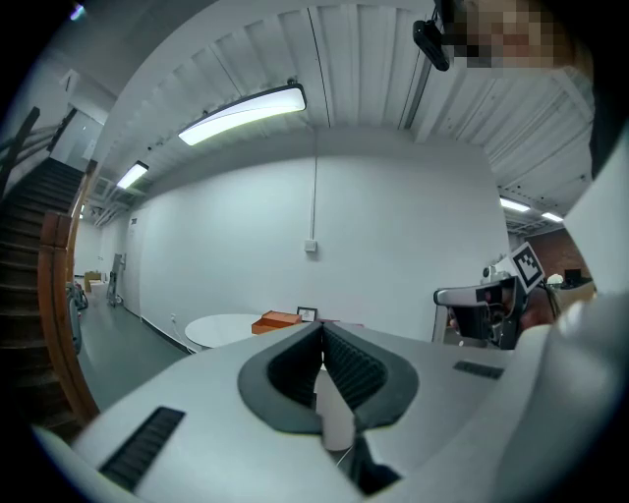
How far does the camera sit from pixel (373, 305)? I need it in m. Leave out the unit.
1.015

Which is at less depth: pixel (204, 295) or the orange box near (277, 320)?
orange box near (277, 320)

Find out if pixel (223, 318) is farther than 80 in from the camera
No

